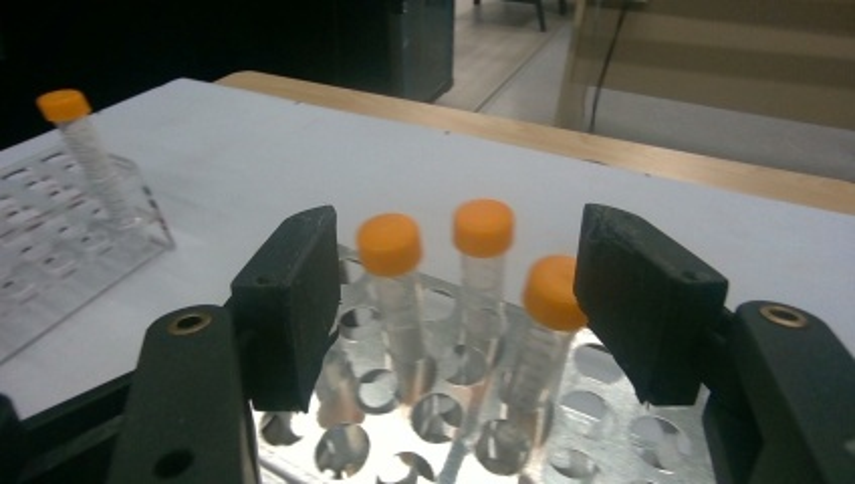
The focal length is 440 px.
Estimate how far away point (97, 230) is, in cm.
28.3
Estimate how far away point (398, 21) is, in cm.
151.3
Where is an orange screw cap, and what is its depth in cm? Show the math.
Location: (551, 303)
Edge pixels: (545, 259), (558, 328)
Size in pixels = √((558 - 545)² + (328 - 259)²) = 70 px
Physical size ≈ 2.0 cm
Distance from the camera = focal length · physical size / size in pixels = 440 · 2.0 / 70 = 12.6 cm
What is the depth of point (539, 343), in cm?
13.2
